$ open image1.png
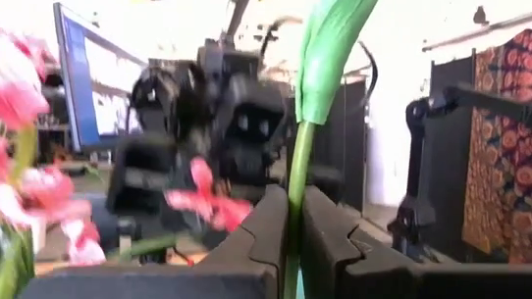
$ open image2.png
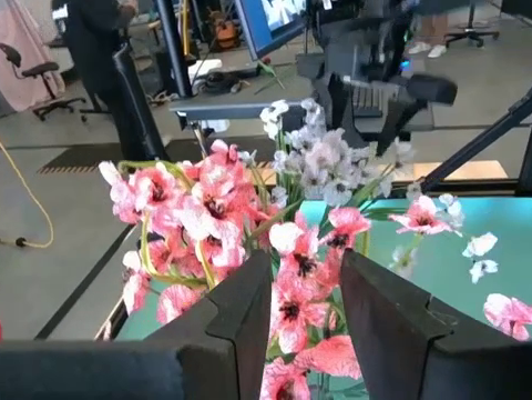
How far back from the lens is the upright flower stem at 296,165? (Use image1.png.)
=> 0.10 m
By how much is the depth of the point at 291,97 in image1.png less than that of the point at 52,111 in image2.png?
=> 4.63 m
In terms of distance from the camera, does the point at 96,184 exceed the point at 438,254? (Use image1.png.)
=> nope
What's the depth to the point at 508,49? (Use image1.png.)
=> 2.14 m
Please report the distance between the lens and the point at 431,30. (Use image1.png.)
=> 3.93 m
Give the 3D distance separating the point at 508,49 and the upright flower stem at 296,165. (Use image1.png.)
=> 2.70 m
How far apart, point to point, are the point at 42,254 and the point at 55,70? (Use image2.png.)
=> 3.48 m
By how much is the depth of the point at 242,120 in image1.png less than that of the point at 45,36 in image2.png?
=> 4.56 m
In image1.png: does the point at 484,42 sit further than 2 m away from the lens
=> yep
